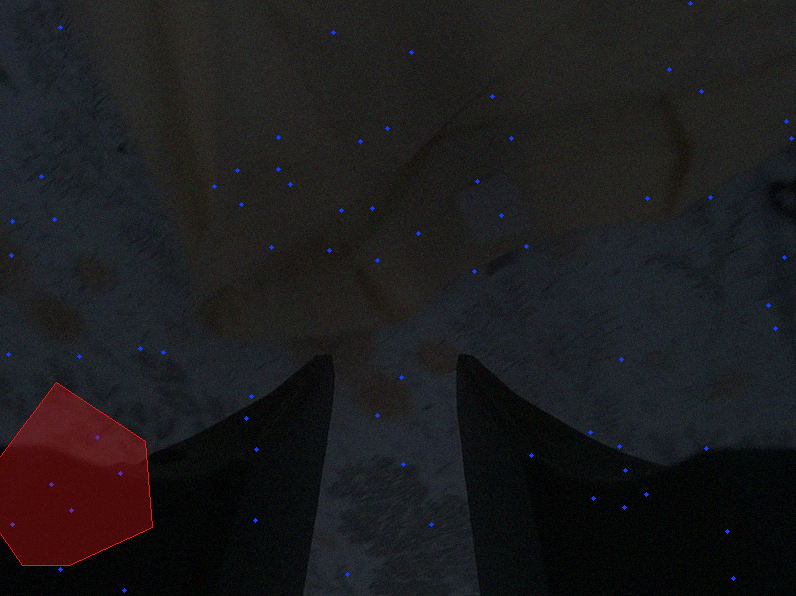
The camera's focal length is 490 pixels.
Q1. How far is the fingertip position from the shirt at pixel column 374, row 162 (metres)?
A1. roughly 0.079 m

